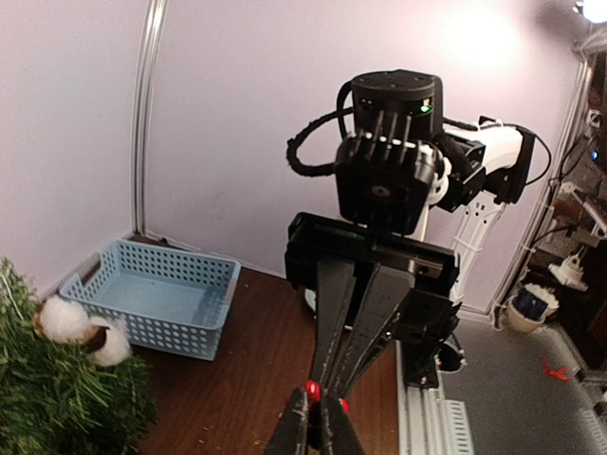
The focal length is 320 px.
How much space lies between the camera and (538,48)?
49.9 cm

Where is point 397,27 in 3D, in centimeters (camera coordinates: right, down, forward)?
(18.1, -43.9, 55.6)

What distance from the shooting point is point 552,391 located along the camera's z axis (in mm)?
510

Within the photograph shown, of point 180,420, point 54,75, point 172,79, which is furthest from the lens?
point 172,79

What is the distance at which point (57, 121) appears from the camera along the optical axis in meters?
0.462

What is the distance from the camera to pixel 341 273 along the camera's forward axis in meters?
0.163

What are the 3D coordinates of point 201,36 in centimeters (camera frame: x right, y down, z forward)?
(-26.2, -47.8, 62.8)

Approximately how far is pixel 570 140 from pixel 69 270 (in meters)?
1.187

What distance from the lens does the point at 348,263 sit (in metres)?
0.167

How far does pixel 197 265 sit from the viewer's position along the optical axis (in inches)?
24.45

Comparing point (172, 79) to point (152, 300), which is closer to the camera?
point (152, 300)

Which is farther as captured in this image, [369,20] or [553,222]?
[553,222]

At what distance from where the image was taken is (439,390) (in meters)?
0.505

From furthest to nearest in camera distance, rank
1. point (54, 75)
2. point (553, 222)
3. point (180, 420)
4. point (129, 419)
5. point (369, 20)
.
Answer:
point (553, 222), point (369, 20), point (54, 75), point (180, 420), point (129, 419)

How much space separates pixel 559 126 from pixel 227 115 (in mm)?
780

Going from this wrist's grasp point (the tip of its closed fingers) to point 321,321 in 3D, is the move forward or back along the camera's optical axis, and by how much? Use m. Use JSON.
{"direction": "forward", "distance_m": 0.058}

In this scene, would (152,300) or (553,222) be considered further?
(553,222)

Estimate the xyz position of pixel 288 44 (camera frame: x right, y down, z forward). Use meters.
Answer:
(-0.050, -0.421, 0.609)

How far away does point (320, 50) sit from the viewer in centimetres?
60.5

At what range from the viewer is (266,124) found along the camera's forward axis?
68.8 centimetres

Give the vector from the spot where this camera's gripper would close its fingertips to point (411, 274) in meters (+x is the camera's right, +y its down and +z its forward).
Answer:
(0.051, -0.033, 0.068)

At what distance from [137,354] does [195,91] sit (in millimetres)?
592

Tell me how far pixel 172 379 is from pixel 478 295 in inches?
28.60

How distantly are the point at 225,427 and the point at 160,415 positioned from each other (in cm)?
9.4

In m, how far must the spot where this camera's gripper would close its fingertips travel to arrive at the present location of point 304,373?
0.446

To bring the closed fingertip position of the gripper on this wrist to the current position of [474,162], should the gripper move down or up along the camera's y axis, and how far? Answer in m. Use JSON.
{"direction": "up", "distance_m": 0.123}

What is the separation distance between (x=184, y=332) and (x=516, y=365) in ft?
2.249
